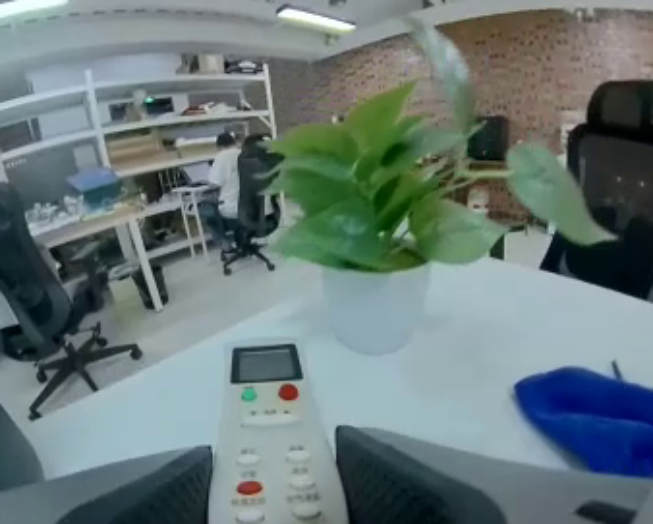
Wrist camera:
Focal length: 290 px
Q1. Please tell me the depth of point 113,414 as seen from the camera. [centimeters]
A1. 17.9 cm.

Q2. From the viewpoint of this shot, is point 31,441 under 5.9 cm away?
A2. No.

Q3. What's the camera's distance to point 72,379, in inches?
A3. 42.8 in.

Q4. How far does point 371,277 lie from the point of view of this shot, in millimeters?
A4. 210 mm.

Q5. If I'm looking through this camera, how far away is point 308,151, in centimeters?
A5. 21.8 cm.

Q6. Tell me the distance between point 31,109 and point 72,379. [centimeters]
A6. 242.9 cm.

